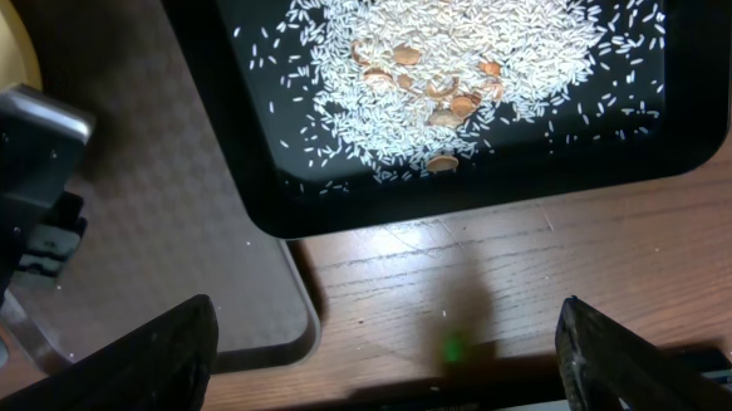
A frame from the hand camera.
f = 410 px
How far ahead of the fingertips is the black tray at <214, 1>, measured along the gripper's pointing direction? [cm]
19.8 cm

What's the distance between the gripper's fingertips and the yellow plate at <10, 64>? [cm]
33.1 cm

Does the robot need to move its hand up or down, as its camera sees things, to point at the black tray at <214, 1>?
up

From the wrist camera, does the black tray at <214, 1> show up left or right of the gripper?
left

